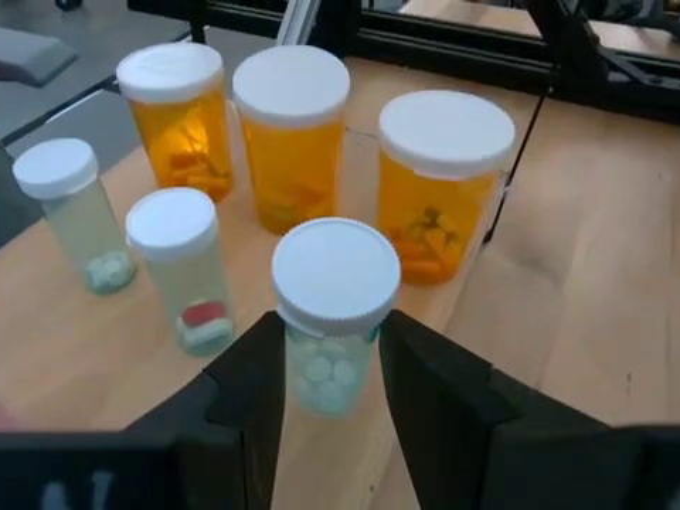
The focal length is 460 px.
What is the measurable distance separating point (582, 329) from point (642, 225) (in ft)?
0.33

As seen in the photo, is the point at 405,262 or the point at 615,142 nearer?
the point at 405,262

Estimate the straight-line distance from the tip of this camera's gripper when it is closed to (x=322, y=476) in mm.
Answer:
61

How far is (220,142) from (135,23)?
9.262ft

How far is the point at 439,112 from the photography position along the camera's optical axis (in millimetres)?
165

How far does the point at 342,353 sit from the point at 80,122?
211.8 centimetres

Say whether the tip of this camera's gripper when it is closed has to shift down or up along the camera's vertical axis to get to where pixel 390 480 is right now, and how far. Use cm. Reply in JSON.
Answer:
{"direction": "down", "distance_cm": 7.2}

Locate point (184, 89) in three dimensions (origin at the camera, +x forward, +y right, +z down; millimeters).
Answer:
(181, -63, -67)

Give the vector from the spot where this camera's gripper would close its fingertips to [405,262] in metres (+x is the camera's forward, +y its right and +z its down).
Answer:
(0.081, 0.025, -0.015)

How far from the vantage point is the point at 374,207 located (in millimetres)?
231

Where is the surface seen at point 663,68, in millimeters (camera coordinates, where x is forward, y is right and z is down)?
(390, 262, -151)

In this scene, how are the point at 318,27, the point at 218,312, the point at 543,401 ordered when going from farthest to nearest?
1. the point at 318,27
2. the point at 218,312
3. the point at 543,401

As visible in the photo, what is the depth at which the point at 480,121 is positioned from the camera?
161mm

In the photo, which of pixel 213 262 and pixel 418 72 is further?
pixel 418 72

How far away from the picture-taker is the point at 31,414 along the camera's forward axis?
151 millimetres

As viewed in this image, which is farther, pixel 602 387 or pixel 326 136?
pixel 602 387

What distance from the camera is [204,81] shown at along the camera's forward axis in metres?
0.18

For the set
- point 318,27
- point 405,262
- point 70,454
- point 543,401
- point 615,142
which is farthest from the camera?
point 318,27

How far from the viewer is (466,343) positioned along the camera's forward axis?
231 mm

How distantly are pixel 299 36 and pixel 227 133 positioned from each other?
0.22 metres

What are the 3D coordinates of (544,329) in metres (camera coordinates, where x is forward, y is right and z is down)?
(0.238, 0.102, 0.037)

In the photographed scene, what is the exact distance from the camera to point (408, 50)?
429 millimetres

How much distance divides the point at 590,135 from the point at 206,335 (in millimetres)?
330

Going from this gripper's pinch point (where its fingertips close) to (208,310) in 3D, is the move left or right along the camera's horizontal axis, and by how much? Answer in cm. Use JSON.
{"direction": "left", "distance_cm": 4.9}

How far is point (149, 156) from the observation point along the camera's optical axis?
212 millimetres

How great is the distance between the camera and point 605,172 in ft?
1.08

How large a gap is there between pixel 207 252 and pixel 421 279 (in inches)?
3.74
